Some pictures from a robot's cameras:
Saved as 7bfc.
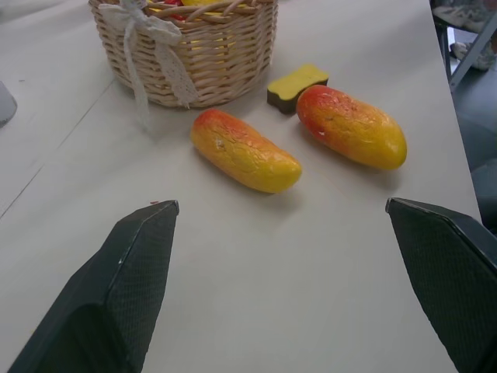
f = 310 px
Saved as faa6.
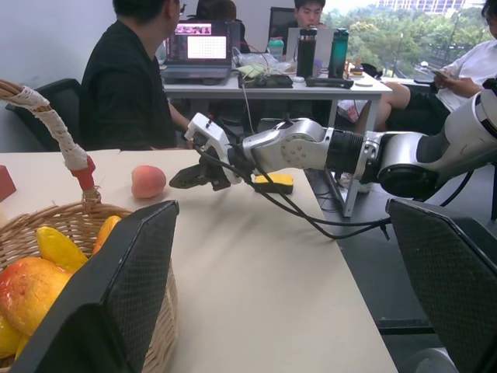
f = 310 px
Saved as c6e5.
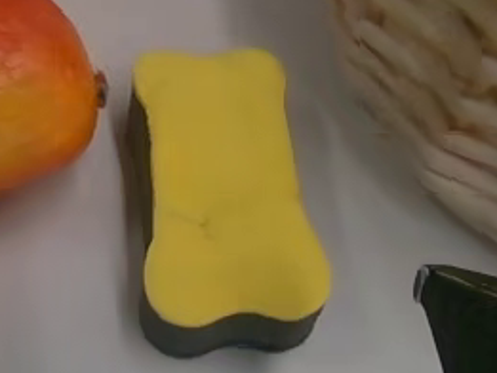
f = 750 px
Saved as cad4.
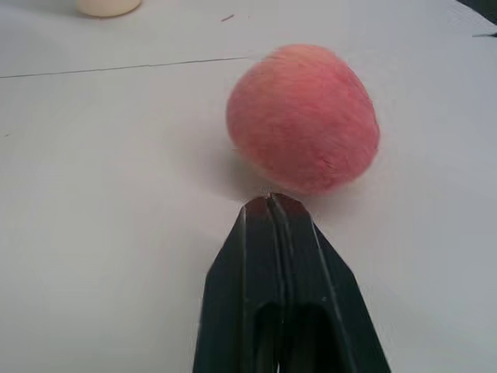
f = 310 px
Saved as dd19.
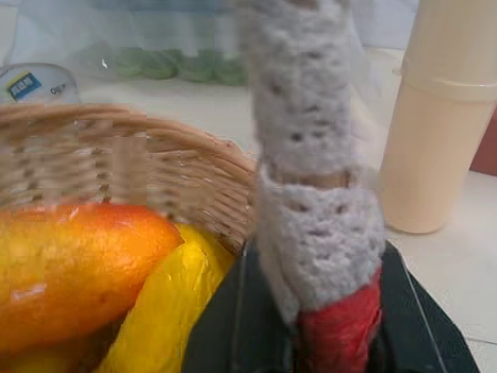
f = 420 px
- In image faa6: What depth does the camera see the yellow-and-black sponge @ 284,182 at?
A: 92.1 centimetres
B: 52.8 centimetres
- B
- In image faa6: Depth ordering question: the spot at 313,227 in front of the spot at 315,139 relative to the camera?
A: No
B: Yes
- A
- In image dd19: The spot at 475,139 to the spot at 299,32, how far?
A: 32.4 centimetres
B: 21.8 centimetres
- B
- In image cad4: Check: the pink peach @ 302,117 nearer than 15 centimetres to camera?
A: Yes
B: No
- A
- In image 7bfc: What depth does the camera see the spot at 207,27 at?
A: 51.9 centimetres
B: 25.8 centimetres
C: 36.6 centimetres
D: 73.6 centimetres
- B
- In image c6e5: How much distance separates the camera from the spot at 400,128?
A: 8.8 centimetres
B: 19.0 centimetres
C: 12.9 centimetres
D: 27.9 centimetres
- B
